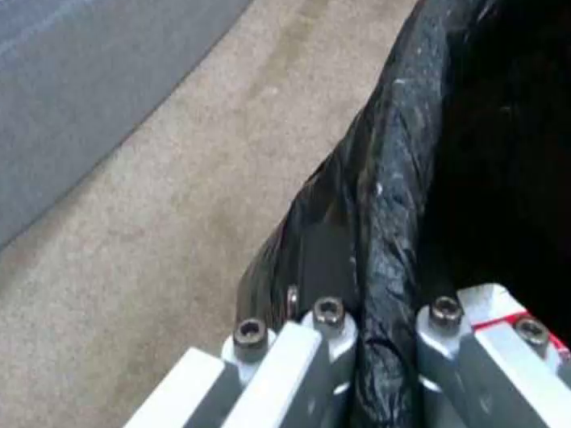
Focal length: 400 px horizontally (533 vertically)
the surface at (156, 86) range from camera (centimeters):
58.6
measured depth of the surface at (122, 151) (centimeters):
57.2
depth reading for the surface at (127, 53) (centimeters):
51.9
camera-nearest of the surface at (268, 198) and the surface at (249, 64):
surface at (268, 198)
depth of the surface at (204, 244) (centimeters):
50.7
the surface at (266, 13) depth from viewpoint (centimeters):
73.3
